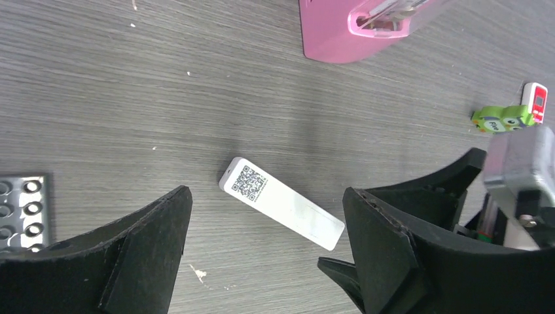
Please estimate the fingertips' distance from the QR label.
Approximately 116mm
